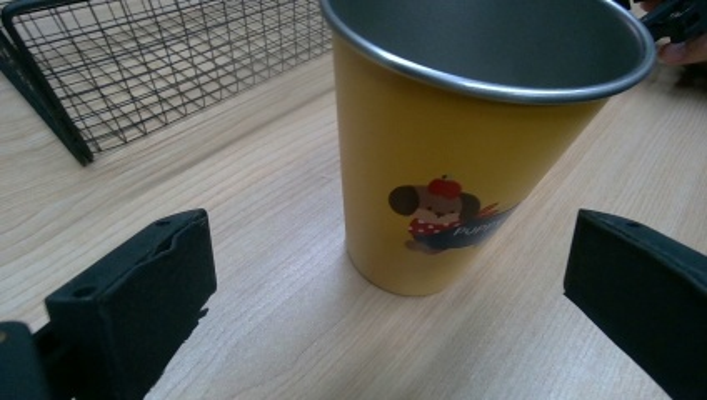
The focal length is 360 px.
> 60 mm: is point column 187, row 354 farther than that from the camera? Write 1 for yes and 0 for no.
1
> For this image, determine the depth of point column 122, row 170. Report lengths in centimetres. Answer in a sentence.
The distance between the lens and point column 122, row 170 is 19.8 cm.
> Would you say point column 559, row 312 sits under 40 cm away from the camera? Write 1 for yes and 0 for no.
1
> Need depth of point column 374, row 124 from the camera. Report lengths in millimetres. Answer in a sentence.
In camera coordinates, point column 374, row 124 has a depth of 92 mm.
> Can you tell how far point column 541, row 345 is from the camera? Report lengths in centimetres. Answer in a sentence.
The estimated depth of point column 541, row 345 from the camera is 15.3 cm.
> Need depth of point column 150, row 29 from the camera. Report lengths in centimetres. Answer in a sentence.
Seen from the camera, point column 150, row 29 lies at a depth of 30.0 cm.
